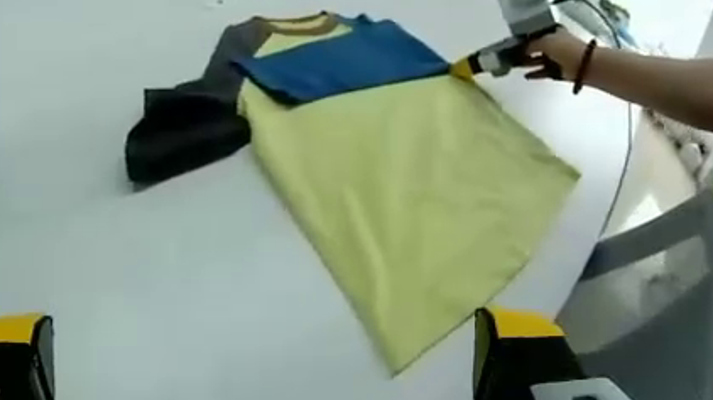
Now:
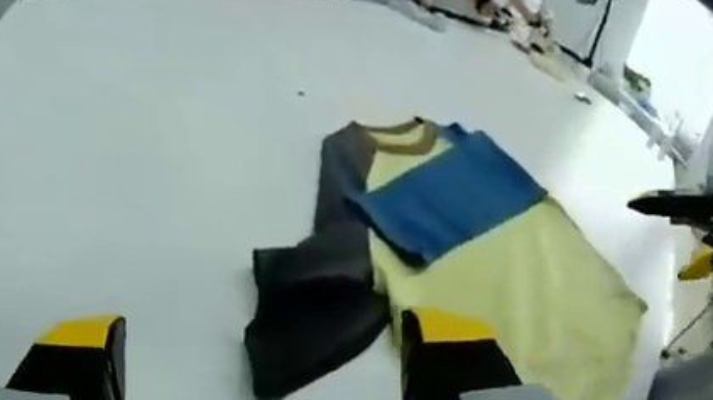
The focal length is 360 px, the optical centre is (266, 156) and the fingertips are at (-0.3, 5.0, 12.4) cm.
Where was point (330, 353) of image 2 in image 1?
[190, 148]
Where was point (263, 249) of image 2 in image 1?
[152, 89]
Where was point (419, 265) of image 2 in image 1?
[290, 104]
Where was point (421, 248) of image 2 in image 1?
[294, 93]
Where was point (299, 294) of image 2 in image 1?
[170, 110]
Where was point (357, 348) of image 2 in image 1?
[218, 151]
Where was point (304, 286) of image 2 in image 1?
[174, 102]
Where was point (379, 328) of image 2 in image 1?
[239, 140]
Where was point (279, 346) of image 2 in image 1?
[150, 142]
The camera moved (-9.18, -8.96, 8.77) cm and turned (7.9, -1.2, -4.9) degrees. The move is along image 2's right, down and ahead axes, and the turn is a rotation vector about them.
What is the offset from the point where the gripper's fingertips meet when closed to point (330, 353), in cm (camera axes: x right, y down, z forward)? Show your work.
In image 1: (190, 148)
Lens distortion: too large to triangulate
Estimated depth: about 18.6 cm
Right of the camera: about 3.7 cm
Down from the camera: about 11.6 cm
Offset = (right, down, depth) - fingertips = (3.7, 11.6, 18.6) - (-0.3, 5.0, 12.4) = (4.0, 6.6, 6.2) cm
Would closing now pinch that exact spot? no
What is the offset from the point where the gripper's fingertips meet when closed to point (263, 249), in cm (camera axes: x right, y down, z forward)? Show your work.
In image 1: (152, 89)
Lens distortion: small
With the camera's turn undone = (152, 89) rotated by (-7.9, 1.2, 4.9) degrees = (166, 131)
Disparity in y = 131 - 249 = -118 px
Pixels from centre = 131 - 156 = -25 px
Depth = (focal length * move down - pixels from centre * move ahead) / disparity = (360 * (-8.96) - (-25) * 8.77) / (-118) = (-3225.6 - (-219.25)) / (-118) = -3006.35 / (-118) = 25.5 cm
Right of the camera = (x - centre x) * depth / focal length = (263 - 266) * 25.5 / 360 = -0.2 cm
Down from the camera = (y - centre y) * depth / focal length = (249 - 156) * 25.5 / 360 = 6.6 cm
Offset = (right, down, depth) - fingertips = (-0.2, 6.6, 25.5) - (-0.3, 5.0, 12.4) = (0.1, 1.6, 13.1) cm
Would closing now pinch that exact spot? no
